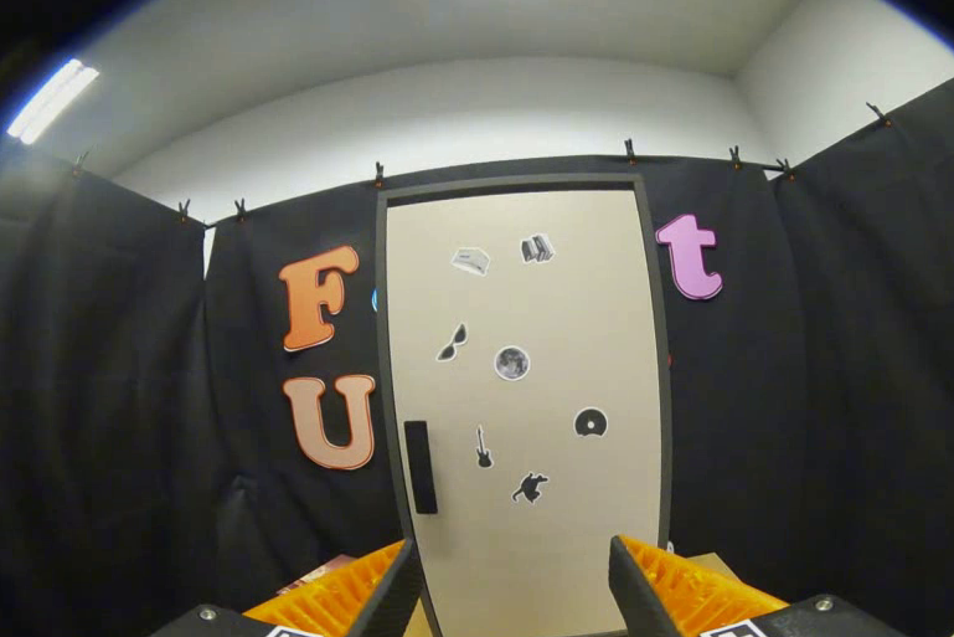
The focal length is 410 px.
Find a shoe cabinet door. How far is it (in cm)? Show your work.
Location: (529, 410)
Edges: (386, 419), (670, 395)
Size in pixels = sqrt((670 - 386)^2 + (419 - 395)^2) = 285 px
Real size: about 38.1 cm
Distance = focal length * real size / size in pixels = 410 * 38.1 / 285 = 54.8 cm
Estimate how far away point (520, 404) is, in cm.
51.8
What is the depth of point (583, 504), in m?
0.52
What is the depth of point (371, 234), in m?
1.08
